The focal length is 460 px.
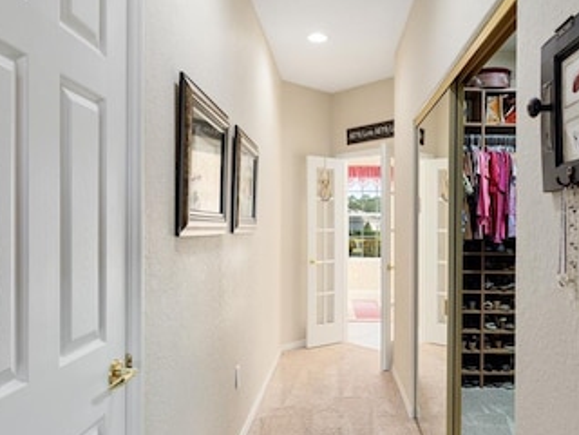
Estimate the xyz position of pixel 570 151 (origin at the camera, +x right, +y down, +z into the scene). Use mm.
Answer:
(597, -138, 906)

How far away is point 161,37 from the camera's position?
1561 mm

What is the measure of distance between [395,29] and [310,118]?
1.66 metres

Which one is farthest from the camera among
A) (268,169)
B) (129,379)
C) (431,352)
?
(268,169)

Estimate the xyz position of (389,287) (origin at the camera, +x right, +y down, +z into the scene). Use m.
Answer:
(0.96, 0.66, 4.14)

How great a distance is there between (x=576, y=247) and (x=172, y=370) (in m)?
1.33

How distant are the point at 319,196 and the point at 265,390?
2160 millimetres

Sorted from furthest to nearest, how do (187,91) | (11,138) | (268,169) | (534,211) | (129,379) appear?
(268,169) → (187,91) → (129,379) → (534,211) → (11,138)

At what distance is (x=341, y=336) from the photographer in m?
4.99

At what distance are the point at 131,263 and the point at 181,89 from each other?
686 mm

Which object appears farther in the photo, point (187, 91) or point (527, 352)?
point (187, 91)

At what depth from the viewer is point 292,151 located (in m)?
4.80

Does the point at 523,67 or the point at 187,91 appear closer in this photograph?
the point at 523,67

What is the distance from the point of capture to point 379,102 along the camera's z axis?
468 cm

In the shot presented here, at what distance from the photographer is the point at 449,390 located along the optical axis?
2.10 meters

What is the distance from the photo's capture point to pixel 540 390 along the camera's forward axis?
106cm

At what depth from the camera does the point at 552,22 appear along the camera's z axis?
1018 millimetres

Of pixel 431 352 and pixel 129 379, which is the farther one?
pixel 431 352

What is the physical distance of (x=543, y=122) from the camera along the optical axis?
1.03 m

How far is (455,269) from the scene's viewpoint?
2102mm

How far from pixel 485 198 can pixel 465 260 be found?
1.25ft

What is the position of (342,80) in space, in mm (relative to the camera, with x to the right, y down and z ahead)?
(590, -1409, 4752)

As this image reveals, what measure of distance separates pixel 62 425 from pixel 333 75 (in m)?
4.14
